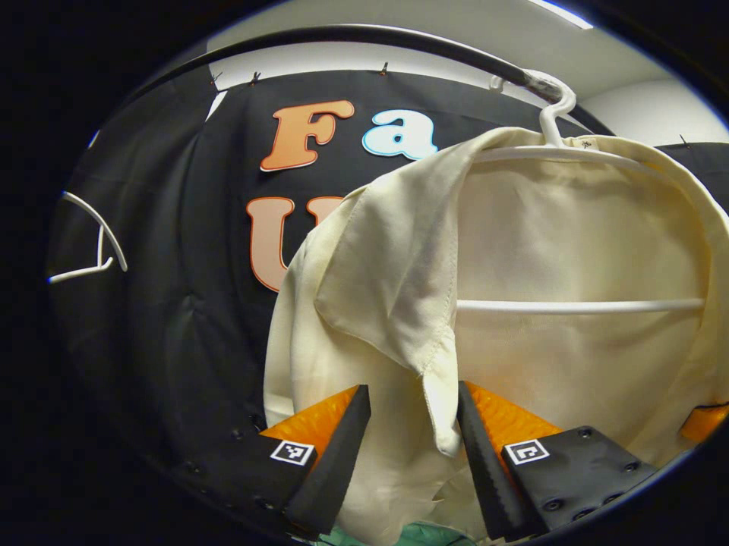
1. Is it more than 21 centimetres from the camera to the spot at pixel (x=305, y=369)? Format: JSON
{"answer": false}
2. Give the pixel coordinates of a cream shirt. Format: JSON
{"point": [572, 250]}
